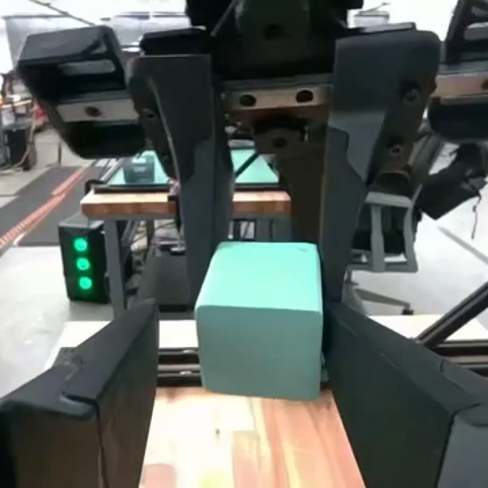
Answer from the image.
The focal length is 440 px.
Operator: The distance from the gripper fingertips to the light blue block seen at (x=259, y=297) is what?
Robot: About 7 millimeters.
